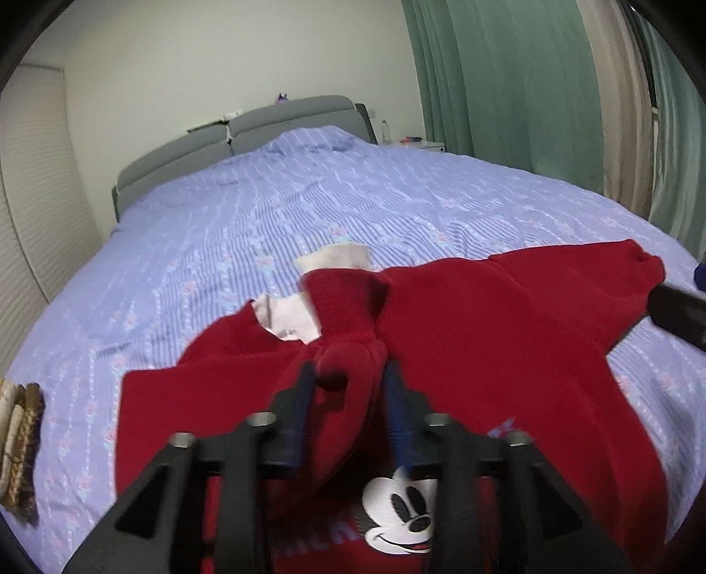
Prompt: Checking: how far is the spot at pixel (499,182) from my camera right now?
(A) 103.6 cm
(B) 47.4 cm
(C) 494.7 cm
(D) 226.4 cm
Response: B

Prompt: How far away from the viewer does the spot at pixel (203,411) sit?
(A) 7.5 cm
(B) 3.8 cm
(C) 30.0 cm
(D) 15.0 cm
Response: D

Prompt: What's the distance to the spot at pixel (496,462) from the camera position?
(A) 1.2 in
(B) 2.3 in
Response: B

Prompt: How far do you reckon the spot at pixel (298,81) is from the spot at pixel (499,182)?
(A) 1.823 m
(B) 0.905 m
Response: A

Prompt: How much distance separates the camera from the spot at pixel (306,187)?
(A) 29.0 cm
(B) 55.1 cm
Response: B

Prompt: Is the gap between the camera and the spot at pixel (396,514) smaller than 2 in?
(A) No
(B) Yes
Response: A

